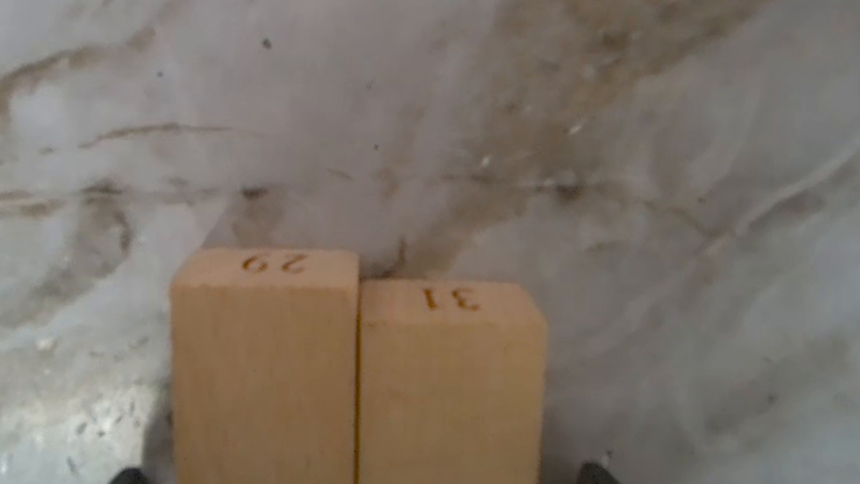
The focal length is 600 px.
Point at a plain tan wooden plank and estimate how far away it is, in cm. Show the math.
Pixel: (265, 308)
Endpoints: (177, 472), (355, 472)
Size in pixels = 355 - 177 = 178 px
Actual size: about 2.4 cm
Distance from the camera = focal length * actual size / size in pixels = 600 * 2.4 / 178 = 8.1 cm
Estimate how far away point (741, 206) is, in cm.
9.1
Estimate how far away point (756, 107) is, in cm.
8.8
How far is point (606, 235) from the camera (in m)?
0.09
